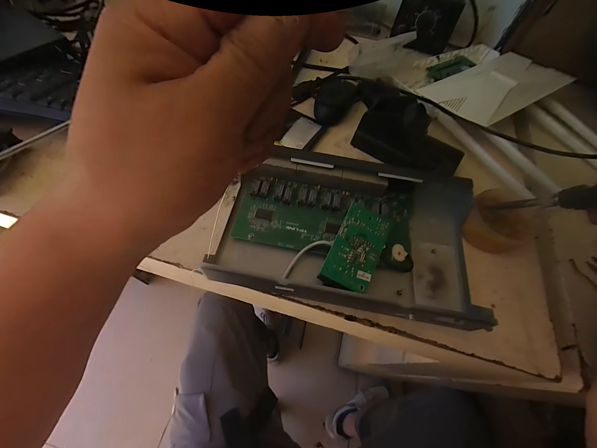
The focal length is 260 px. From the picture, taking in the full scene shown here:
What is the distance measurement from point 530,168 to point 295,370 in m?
0.873

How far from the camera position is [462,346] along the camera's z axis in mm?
267

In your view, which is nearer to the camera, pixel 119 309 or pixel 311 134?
pixel 311 134

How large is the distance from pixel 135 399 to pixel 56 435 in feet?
0.653

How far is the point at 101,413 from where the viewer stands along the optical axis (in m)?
0.813

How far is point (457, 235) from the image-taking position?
325 mm

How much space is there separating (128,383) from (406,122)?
1.117 metres

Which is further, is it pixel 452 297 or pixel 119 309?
pixel 119 309

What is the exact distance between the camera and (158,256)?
0.298 meters

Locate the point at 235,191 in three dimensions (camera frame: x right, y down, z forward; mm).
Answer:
(-86, -43, 346)

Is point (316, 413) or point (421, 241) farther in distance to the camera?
point (316, 413)

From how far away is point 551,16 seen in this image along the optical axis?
0.408 m

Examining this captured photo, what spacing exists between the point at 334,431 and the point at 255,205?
31.81 inches

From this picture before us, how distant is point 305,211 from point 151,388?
3.109 ft

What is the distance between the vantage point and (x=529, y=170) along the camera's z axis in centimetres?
36.8

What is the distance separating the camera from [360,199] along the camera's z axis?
1.082 feet

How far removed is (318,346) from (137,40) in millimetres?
1003

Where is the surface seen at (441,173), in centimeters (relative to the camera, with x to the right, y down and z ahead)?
(19.8, -6.9, 35.3)

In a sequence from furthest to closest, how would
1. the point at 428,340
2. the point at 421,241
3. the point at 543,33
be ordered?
the point at 543,33 → the point at 421,241 → the point at 428,340

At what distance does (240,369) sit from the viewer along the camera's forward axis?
496mm

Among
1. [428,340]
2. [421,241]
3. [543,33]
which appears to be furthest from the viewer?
[543,33]

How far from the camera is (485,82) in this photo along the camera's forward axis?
0.401 metres

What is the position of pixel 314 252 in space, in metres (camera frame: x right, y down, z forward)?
(0.020, 0.035, 0.309)
